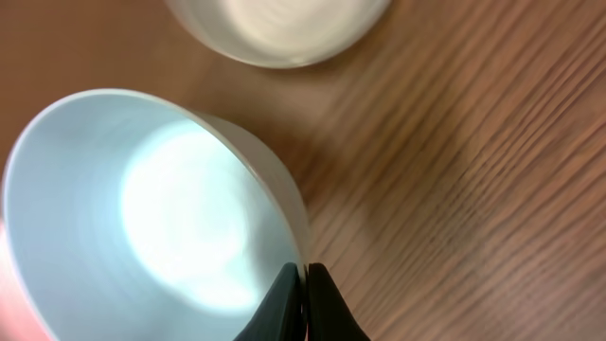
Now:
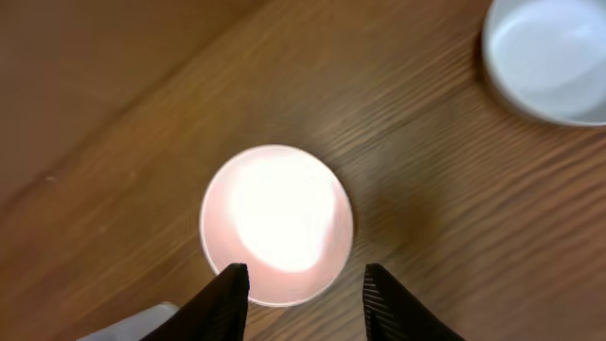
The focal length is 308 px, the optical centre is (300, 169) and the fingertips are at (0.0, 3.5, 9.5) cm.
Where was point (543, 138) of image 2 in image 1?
[315, 82]
